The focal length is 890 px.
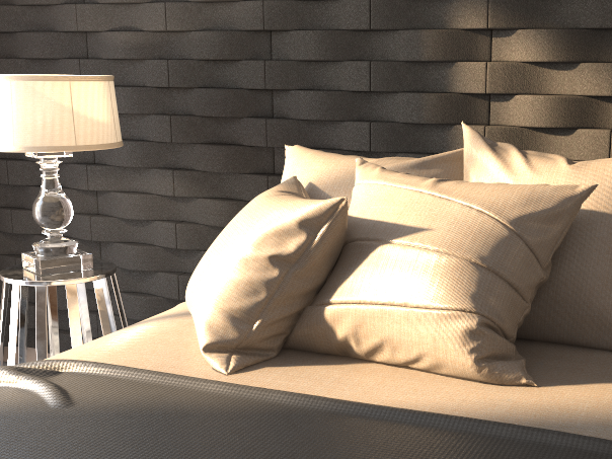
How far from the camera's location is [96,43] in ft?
11.5

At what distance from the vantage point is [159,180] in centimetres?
346

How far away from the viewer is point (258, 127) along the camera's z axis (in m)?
3.21

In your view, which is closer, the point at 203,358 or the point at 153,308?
the point at 203,358

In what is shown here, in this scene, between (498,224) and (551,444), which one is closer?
(551,444)

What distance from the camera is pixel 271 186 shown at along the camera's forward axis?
3.22m

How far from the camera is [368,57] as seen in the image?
9.86 feet

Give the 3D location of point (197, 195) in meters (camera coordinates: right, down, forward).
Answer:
(-0.40, -0.13, 3.39)

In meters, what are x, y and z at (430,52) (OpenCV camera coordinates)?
(0.40, -0.57, 2.85)

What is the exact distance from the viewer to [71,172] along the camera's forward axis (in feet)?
12.0

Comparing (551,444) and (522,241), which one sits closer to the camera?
(551,444)

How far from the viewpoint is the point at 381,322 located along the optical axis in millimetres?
1909

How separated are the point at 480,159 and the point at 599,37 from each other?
672 millimetres

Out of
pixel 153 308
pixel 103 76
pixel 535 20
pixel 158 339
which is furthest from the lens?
pixel 153 308

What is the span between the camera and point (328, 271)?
6.74 ft

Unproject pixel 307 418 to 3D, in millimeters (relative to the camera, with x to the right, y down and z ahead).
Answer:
(3, 344, 1621)

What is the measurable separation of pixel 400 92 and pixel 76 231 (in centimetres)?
150

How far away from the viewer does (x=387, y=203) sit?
2062mm

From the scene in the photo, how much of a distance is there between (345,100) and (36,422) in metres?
1.70

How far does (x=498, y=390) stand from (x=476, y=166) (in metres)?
0.72

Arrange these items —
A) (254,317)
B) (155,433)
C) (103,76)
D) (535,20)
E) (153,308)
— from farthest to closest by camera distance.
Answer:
(153,308) > (103,76) > (535,20) > (254,317) > (155,433)

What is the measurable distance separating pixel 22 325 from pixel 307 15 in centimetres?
146

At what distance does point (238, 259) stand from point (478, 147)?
2.39 feet
